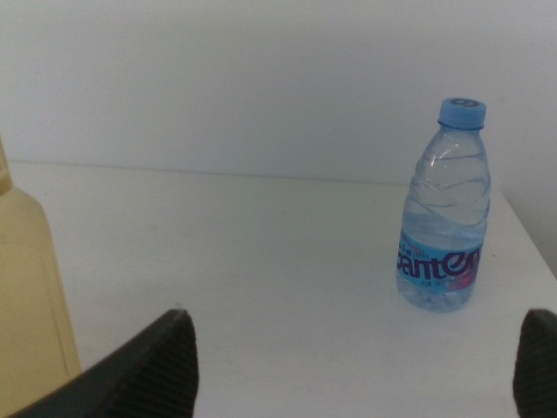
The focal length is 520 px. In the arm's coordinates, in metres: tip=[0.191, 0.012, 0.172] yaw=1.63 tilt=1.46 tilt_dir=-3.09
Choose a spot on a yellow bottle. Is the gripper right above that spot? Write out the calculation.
Yellow bottle: at (5, 279)
Where the gripper would land: below the picture
Error right in the picture ≈ -0.145 m
Error up in the picture ≈ 0.103 m
Picture right, in the arm's axes = (cos(yaw), sin(yaw)) = (cos(1.63), sin(1.63)) = (-0.059, 0.998)
Picture up, in the arm's axes = (-sin(yaw), cos(yaw)) = (-0.998, -0.059)
Move = error right × picture right + error up × picture up = -0.145 × (-0.059, 0.998) + 0.103 × (-0.998, -0.059) = (-0.094, -0.151) m
New position = tip + move = (0.191, 0.012) + (-0.094, -0.151) = (0.097, -0.139) m
Distance to move = √((-0.094)² + (-0.151)²) = 0.178 m
Lined up (within 0.02 m)? 0.178 ≥ 0.02, so no
